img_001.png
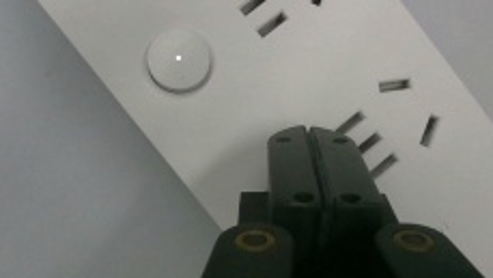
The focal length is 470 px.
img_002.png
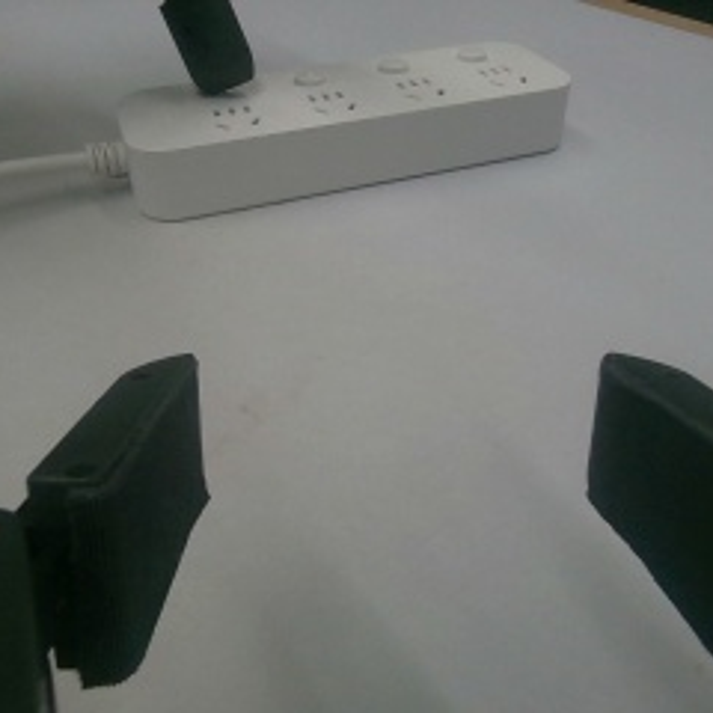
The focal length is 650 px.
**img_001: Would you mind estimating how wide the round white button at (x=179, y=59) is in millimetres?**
14 mm

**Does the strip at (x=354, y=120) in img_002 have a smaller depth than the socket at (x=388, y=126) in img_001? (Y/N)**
N

